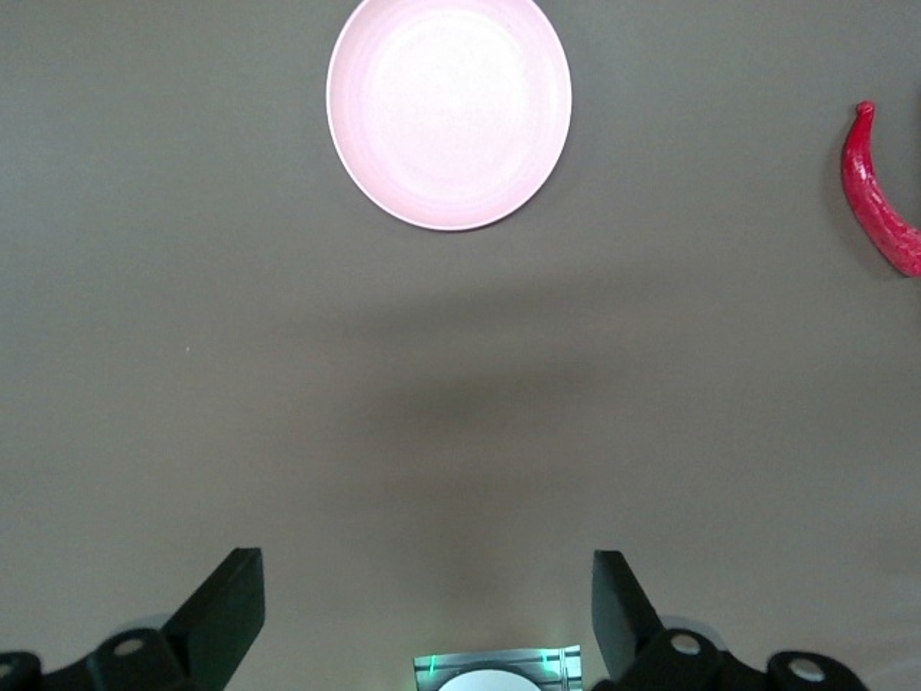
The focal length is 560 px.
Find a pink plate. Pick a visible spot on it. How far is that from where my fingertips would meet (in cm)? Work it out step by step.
Where the fingertips would meet: at (430, 562), depth: about 16.4 cm
Pink plate: at (449, 92), depth: about 45.8 cm
Forward = object depth - fingertip depth = 45.8 - 16.4 = 29.4 cm
Right of the fingertips: about -0.2 cm
Down from the fingertips: about -27.6 cm
Straight-line distance = sqrt(forward^2 + right^2 + down^2) = sqrt(29.4^2 + (-0.2)^2 + (-27.6)^2) = 40.3 cm
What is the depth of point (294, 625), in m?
0.64
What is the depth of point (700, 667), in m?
0.10
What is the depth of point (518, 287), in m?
0.51
